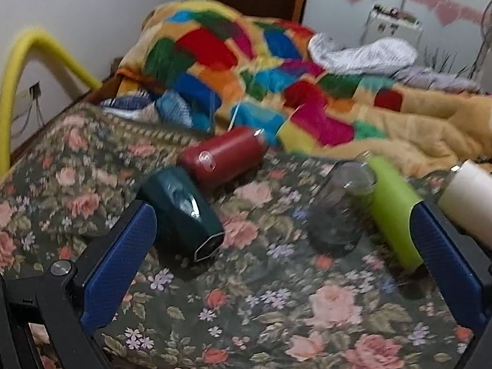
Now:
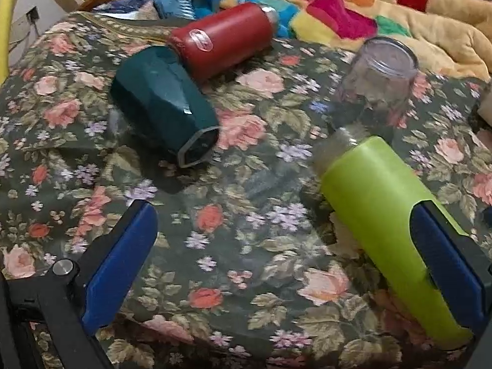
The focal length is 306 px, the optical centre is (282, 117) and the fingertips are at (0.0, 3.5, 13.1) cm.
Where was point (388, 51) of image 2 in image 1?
[353, 173]
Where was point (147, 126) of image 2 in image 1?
[169, 230]
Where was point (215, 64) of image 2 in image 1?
[217, 180]
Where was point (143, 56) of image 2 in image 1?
[164, 174]
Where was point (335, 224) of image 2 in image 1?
[313, 304]
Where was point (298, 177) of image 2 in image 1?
[284, 269]
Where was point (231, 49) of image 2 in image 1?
[229, 168]
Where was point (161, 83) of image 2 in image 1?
[179, 198]
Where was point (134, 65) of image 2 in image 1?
[157, 181]
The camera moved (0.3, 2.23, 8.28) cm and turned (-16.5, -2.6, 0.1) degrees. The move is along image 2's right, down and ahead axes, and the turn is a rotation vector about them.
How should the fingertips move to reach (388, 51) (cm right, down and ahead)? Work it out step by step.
Same point in image 1: (353, 173)
Lens distortion: too large to triangulate
Depth by eye ≈ 24.9 cm
Right of the camera ≈ 9.2 cm
Down from the camera ≈ -5.7 cm
Offset = (right, down, depth) − fingertips = (9.2, -5.7, 24.9) − (0.0, 3.5, 13.1) = (9.2, -9.2, 11.8) cm
Between the fingers? no
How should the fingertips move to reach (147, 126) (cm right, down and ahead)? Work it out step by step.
Same point in image 1: (169, 230)
Lens distortion: too large to triangulate
Depth by eye ≈ 21.6 cm
Right of the camera ≈ -10.3 cm
Down from the camera ≈ 0.7 cm
Offset = (right, down, depth) − fingertips = (-10.3, 0.7, 21.6) − (0.0, 3.5, 13.1) = (-10.3, -2.8, 8.5) cm
Between the fingers? no
